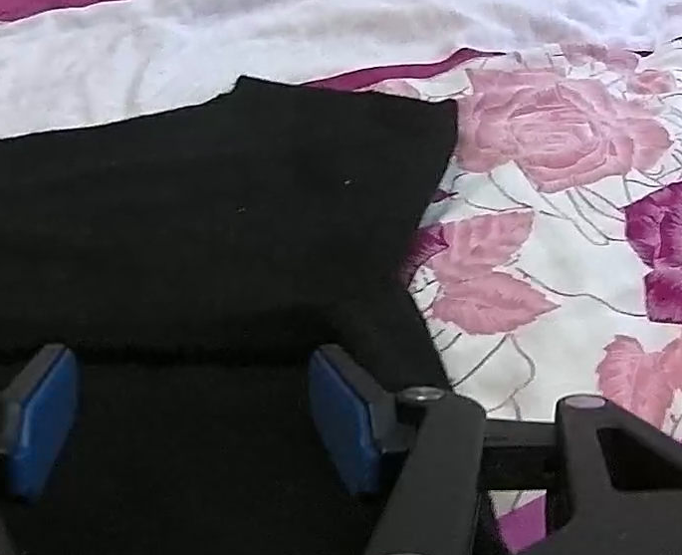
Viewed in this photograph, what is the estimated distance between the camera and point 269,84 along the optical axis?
1.310 feet

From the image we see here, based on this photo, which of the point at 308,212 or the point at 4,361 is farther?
the point at 308,212

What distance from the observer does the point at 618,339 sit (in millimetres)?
243

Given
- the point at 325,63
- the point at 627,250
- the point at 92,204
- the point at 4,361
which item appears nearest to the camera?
the point at 4,361

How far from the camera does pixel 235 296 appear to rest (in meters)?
0.261

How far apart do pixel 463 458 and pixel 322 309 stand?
16.4 centimetres

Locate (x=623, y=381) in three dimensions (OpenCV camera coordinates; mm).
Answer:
(93, 35, 229)

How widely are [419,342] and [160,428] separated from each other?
3.36 inches

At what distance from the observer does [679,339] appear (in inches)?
9.40

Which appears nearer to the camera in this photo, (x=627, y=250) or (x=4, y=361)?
(x=4, y=361)

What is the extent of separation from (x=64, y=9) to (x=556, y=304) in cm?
45.5

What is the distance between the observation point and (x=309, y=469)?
8.30 inches

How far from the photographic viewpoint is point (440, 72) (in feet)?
1.324

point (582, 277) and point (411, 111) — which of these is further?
point (411, 111)

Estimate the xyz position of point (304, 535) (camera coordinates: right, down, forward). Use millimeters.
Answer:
(-8, 70, 194)

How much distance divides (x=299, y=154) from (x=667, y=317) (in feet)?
0.591

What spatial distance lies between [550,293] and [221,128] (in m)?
0.193

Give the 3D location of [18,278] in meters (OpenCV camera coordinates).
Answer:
(-0.128, 0.002, 0.277)

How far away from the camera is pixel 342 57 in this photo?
1.423 ft

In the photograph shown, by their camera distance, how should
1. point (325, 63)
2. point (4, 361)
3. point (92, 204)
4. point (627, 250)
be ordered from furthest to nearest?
point (325, 63) → point (92, 204) → point (627, 250) → point (4, 361)

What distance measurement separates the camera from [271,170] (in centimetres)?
33.1

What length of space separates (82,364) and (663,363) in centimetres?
19.7

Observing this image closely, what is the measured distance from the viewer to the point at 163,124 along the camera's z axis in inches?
15.18
